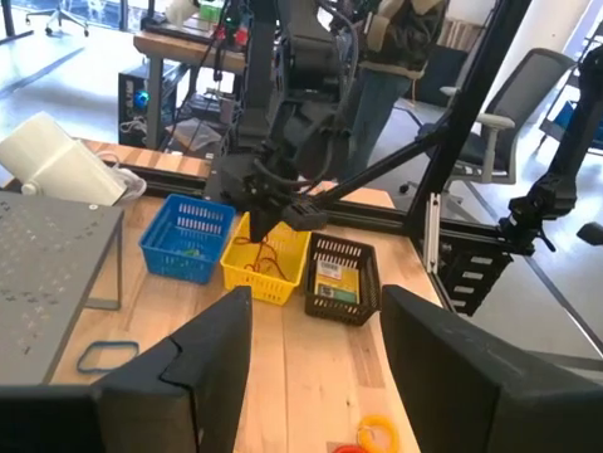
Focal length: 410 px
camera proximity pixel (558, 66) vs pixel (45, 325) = pixel (45, 325)
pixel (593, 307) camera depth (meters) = 2.42
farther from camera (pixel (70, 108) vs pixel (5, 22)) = pixel (5, 22)
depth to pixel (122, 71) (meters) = 2.49
